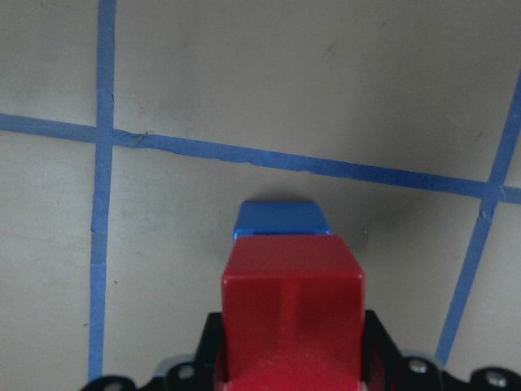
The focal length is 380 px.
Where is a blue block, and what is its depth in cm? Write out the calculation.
Position in the image: (281, 219)
Edge pixels: (236, 221), (324, 215)
Size in the image = sqrt((324 - 236)**2 + (221 - 215)**2) = 88 px
Real size ~ 4.9 cm
Depth = focal length * real size / size in the image = 380 * 4.9 / 88 = 21.2 cm
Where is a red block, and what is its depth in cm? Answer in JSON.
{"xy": [292, 297], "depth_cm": 13.0}
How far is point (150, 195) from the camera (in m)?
0.23
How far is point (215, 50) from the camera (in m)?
0.21
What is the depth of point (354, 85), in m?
0.21
